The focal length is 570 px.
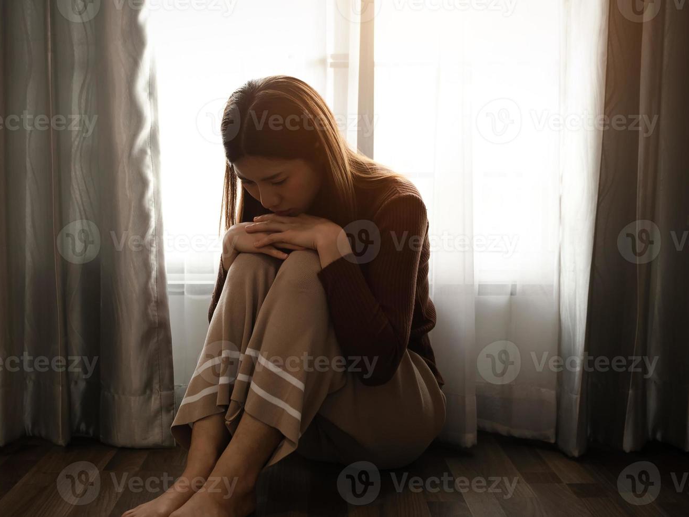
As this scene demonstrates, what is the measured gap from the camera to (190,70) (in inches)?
63.7

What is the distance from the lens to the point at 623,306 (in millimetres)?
1593

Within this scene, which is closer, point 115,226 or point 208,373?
point 208,373

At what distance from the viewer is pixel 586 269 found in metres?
1.51

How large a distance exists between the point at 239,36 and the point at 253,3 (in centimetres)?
10

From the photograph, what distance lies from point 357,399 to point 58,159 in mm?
1050

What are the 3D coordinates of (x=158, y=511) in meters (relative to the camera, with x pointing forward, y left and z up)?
(0.99, 0.33, -0.45)

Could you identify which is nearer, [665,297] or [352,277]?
[352,277]

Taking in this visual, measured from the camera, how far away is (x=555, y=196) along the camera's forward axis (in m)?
1.59

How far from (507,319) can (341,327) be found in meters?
0.70

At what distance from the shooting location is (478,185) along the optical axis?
5.34ft

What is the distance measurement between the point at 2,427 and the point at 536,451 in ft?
4.75

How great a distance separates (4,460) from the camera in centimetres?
144

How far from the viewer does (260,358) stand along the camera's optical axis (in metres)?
1.08

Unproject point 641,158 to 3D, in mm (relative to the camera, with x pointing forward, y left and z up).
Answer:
(1526, -786, 264)

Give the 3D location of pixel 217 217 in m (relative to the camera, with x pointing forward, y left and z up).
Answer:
(1.66, 0.37, 0.12)

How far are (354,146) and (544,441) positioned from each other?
98 cm

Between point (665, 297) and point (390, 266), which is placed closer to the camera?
point (390, 266)

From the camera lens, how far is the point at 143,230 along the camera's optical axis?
152 centimetres

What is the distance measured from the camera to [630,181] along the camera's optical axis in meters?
1.56

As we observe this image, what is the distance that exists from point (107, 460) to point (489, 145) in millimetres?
1335
